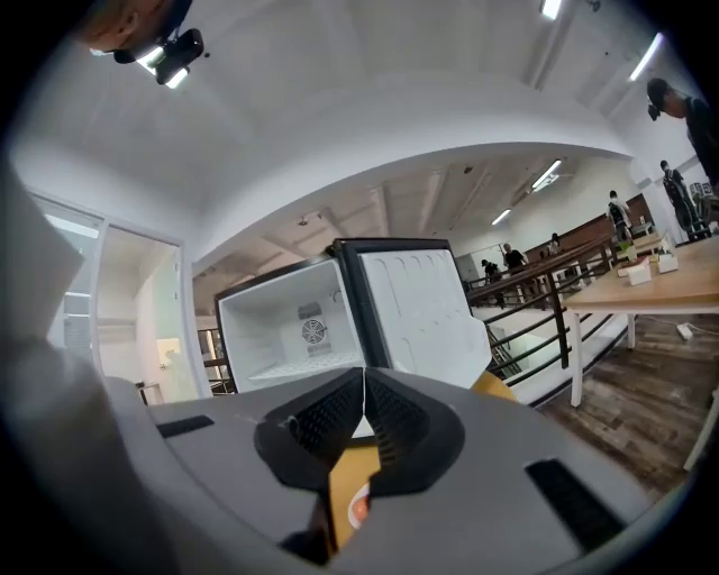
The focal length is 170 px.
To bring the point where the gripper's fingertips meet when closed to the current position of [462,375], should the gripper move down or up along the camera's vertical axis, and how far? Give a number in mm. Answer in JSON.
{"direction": "down", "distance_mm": 158}

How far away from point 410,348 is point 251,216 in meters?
1.748

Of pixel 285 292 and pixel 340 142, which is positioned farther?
pixel 340 142

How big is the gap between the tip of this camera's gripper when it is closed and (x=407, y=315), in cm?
25.8

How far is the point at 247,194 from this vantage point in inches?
56.43

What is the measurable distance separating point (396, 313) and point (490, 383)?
0.374 m

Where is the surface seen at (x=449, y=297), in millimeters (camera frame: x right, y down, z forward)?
(235, 29, 435)

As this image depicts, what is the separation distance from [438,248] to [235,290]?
58.9cm

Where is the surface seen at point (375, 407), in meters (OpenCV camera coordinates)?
(0.008, 0.077, 0.095)

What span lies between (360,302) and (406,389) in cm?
23.5

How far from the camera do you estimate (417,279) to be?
39.6 cm

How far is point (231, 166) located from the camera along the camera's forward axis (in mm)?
1591

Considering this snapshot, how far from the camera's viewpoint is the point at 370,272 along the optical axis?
1.079 feet

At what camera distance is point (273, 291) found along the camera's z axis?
44.3 centimetres

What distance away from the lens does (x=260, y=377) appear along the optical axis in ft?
1.328

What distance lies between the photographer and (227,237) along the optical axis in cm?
141.1

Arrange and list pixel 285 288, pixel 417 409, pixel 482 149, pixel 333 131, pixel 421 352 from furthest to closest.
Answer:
pixel 333 131, pixel 482 149, pixel 285 288, pixel 421 352, pixel 417 409

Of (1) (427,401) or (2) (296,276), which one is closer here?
(1) (427,401)

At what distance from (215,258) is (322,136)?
5.772 ft

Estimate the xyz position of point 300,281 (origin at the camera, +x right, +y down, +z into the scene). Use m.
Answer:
(-0.166, -0.014, 0.431)

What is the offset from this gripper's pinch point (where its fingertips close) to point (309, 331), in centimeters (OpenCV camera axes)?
(-17.7, 10.1, 44.7)

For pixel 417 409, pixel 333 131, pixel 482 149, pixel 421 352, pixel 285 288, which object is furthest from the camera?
pixel 333 131

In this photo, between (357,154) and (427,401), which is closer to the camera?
(427,401)

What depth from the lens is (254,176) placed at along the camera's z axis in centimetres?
145.3

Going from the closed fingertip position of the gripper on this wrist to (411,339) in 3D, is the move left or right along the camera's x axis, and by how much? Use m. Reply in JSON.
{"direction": "right", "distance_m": 0.105}

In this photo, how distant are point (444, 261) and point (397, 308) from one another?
0.252 metres

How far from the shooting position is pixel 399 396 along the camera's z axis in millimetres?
73
